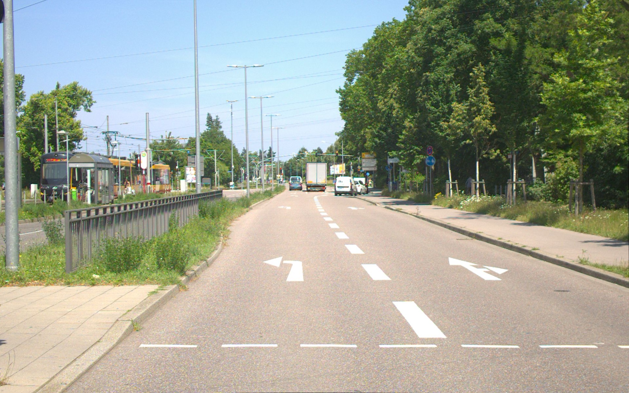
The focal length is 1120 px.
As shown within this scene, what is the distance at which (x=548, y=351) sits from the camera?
9844 mm

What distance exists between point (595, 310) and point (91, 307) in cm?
573

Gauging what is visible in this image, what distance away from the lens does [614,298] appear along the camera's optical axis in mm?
14093

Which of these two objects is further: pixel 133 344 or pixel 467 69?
pixel 467 69

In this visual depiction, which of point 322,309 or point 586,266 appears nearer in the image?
point 322,309

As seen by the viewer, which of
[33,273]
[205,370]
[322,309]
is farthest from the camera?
[33,273]

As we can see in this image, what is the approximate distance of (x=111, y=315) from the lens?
11.4m

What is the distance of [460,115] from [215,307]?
47.1 metres

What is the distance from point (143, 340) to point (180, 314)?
6.65ft

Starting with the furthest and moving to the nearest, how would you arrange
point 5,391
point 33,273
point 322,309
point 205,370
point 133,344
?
point 33,273, point 322,309, point 133,344, point 205,370, point 5,391

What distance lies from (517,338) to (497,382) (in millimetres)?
2322

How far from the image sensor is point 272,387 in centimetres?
803

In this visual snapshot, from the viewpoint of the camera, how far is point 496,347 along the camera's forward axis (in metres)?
10.0

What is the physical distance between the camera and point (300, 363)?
913 centimetres

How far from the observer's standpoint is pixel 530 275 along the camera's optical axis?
17.5 metres

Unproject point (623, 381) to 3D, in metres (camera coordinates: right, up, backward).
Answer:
(2.33, -1.41, -8.41)

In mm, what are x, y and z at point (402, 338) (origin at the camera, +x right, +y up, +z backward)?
(848, -1364, -10530)

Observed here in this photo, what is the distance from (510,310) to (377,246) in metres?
12.4

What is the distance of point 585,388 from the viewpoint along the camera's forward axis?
817 centimetres

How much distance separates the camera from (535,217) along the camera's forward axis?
115 feet

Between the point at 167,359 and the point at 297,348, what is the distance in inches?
47.5

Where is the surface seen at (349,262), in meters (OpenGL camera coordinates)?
(0.66, -1.24, -20.04)

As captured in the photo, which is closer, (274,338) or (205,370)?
(205,370)
